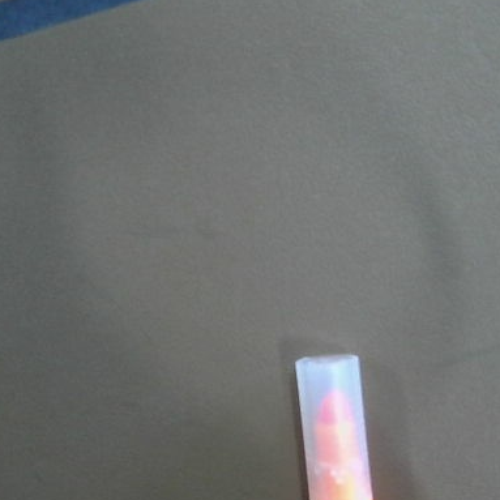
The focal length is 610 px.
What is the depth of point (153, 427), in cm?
16.1
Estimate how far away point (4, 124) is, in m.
0.16
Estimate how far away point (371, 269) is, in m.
0.16
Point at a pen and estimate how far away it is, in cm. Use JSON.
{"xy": [329, 379], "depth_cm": 15.0}
